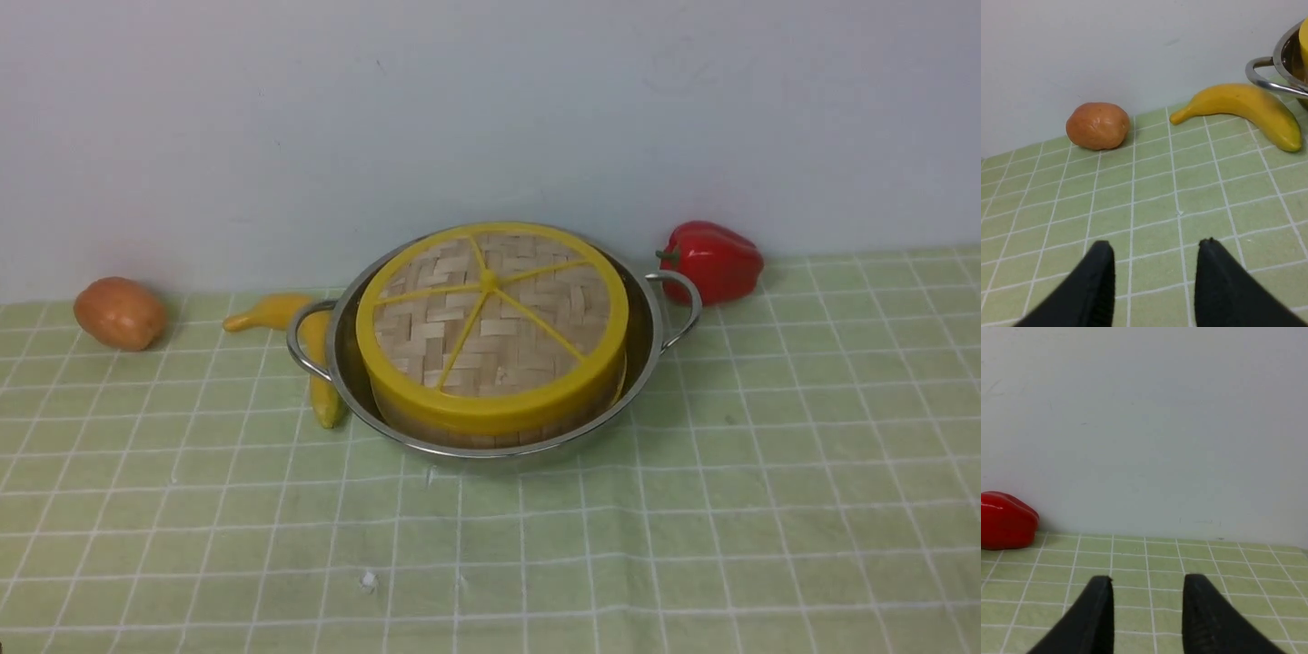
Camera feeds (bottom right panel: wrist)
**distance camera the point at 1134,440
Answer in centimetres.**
56.8

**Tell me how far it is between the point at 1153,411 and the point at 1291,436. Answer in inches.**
7.7

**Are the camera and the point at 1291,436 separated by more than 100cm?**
nope

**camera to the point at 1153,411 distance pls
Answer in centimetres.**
55.5

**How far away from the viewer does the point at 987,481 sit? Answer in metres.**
0.577

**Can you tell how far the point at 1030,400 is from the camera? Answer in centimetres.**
54.1

